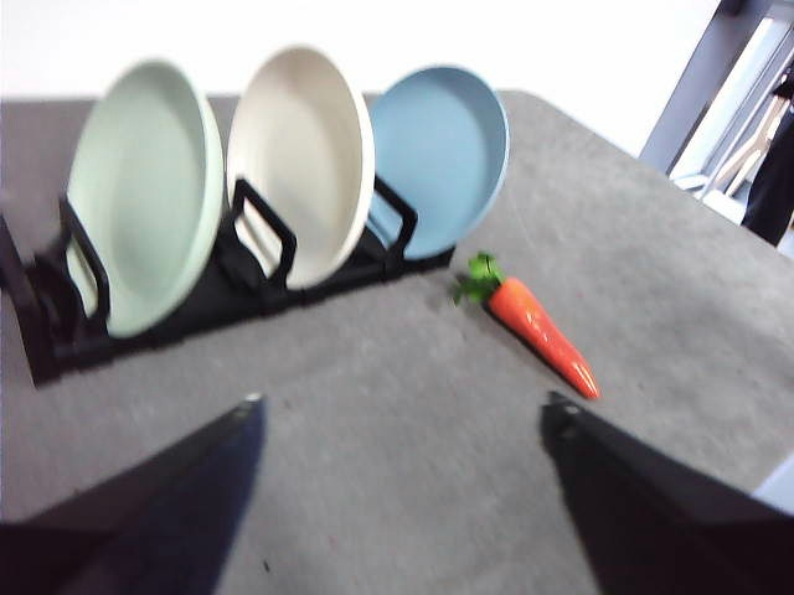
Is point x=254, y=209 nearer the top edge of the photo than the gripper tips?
Yes.
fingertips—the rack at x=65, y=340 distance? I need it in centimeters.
37.9cm, roughly.
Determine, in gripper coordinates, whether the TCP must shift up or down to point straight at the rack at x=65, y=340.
Shift down.
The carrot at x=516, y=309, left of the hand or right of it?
That's right.
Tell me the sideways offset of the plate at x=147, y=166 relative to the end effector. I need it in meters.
0.210m to the left, approximately.
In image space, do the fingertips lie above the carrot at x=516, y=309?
No.
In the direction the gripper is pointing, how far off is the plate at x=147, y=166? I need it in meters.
0.353m more.
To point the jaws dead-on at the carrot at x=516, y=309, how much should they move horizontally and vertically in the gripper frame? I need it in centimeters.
Shift 11.1cm to the right and 13.7cm down.
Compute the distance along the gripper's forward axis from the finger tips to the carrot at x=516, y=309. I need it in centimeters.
41.3cm more.
